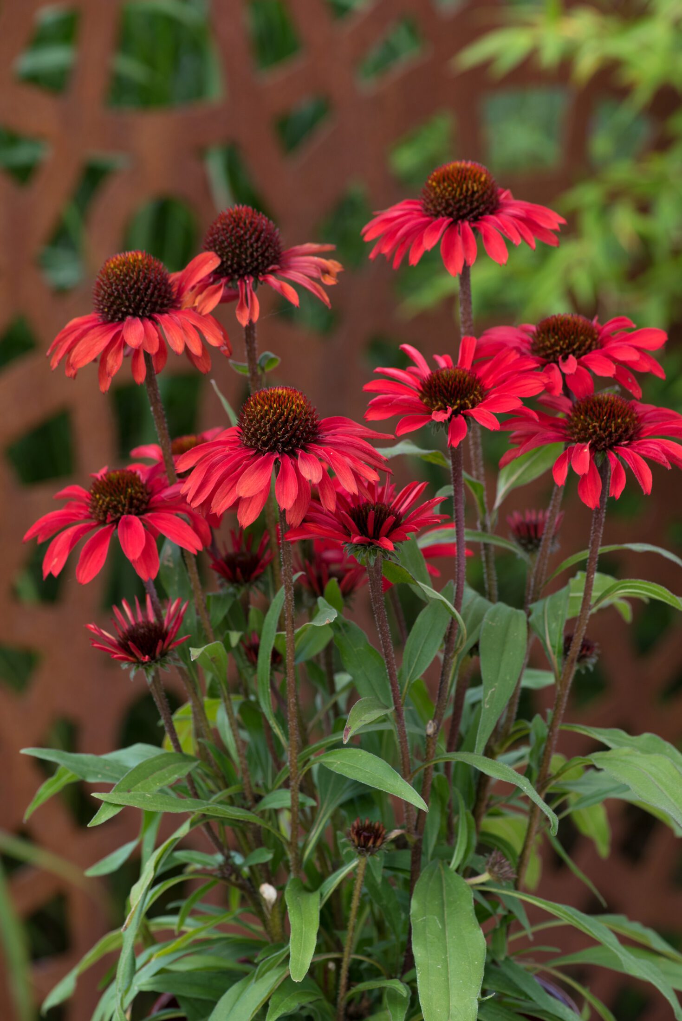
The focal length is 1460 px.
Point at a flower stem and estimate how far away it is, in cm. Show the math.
Location: (447, 649)
Endpoints: (411, 890), (459, 443)
Size in pixels = sqrt((459 - 411)**2 + (890 - 443)**2) = 450 px
Real size ~ 18.1 cm
Distance from the camera = focal length * real size / size in pixels = 1460 * 18.1 / 450 = 58.7 cm
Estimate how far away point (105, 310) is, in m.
0.59
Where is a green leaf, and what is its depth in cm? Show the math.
Location: (267, 662)
Endpoints: (281, 588), (281, 741)
Size in pixels = 741 - 588 = 153 px
Real size ~ 6.3 cm
Distance from the camera = focal length * real size / size in pixels = 1460 * 6.3 / 153 = 60.1 cm
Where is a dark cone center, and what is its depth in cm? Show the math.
Location: (459, 192)
Endpoints: (422, 193), (496, 190)
Size in pixels = sqrt((496 - 422)**2 + (193 - 190)**2) = 74 px
Real size ~ 3.2 cm
Distance from the camera = focal length * real size / size in pixels = 1460 * 3.2 / 74 = 63.1 cm
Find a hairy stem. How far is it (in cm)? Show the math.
Location: (566, 670)
Endpoints: (520, 884), (606, 458)
Size in pixels = sqrt((606 - 520)**2 + (884 - 458)**2) = 435 px
Real size ~ 17.9 cm
Distance from the camera = focal length * real size / size in pixels = 1460 * 17.9 / 435 = 60.1 cm
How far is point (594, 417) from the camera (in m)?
0.57
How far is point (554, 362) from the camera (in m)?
0.60
